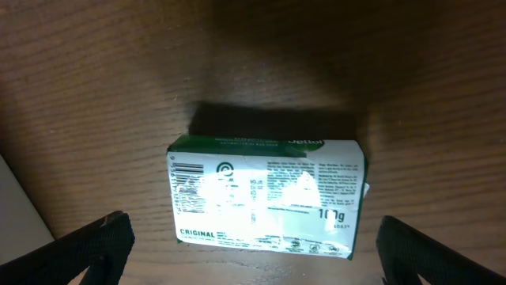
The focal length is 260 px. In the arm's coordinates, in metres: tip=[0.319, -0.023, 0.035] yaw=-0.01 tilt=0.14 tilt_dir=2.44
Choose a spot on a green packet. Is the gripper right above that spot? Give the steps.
Green packet: at (267, 194)
Spot straight below the gripper: (255, 202)
Error right in the picture ≈ 0.005 m
Error up in the picture ≈ 0.005 m
Picture right, in the arm's axes = (cos(yaw), sin(yaw)) = (cos(-0.01), sin(-0.01)) = (1.000, -0.010)
Picture up, in the arm's axes = (-sin(yaw), cos(yaw)) = (0.010, 1.000)
Move = error right × picture right + error up × picture up = 0.005 × (1.000, -0.010) + 0.005 × (0.010, 1.000) = (0.005, 0.005) m
Target = tip + move = (0.319, -0.023) + (0.005, 0.005) = (0.324, -0.018) m
Length of the move = √(0.005² + 0.005²) = 0.007 m
Lined up (within 0.02 m)? 0.007 < 0.02, so yes
